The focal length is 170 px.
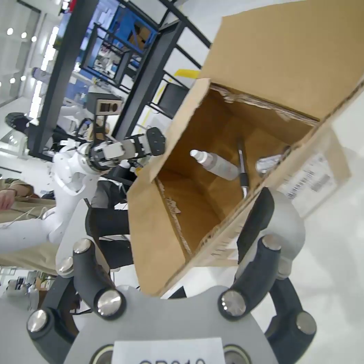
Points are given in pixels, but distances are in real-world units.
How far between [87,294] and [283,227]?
0.087 m

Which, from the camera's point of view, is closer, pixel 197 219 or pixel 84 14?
pixel 197 219

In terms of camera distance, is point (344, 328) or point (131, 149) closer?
point (344, 328)

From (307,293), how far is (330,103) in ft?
0.888

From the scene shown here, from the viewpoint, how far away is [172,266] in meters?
0.263

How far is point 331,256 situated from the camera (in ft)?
0.778

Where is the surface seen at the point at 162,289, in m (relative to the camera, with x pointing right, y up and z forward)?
(-0.033, -0.169, 0.260)

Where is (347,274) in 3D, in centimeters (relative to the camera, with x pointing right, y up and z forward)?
(22.9, -12.9, 21.8)

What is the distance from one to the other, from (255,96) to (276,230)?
21.4 cm

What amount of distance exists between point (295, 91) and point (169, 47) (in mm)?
647

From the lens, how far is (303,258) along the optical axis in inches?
10.43

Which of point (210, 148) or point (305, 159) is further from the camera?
point (210, 148)

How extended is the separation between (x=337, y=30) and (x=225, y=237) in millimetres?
262

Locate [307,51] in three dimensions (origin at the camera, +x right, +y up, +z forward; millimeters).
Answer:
(140, 145, 172)

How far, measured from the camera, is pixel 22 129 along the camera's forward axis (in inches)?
46.53

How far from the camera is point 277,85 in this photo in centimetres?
20.0

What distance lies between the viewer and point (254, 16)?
0.809ft

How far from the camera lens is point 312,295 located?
0.243 metres

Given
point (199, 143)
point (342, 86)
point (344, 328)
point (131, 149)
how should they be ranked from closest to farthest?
point (342, 86)
point (344, 328)
point (131, 149)
point (199, 143)

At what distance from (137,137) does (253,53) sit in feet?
0.826

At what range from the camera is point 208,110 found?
16.59 inches

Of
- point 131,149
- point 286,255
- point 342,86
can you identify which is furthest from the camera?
point 131,149

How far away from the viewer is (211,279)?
39.2cm
